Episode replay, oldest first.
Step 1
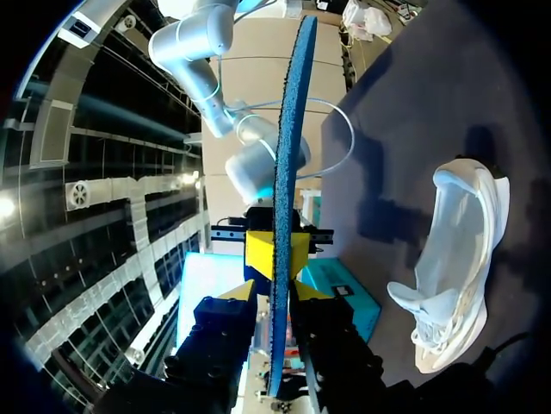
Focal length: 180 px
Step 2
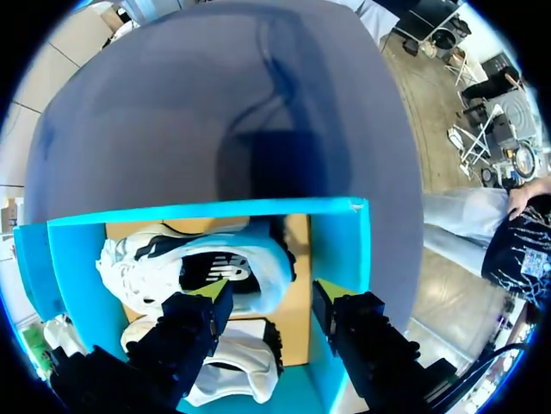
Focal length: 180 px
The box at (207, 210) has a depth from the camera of 4.1 inches.
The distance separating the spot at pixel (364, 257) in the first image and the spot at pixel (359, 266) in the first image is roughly 1.7 inches.
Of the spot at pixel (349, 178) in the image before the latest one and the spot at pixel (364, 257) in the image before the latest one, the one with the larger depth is the spot at pixel (349, 178) in the image before the latest one.
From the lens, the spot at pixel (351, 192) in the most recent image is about 9.9 inches away.
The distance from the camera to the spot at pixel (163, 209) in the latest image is 4.0 inches.
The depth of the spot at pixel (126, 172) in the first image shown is 153.2 inches.
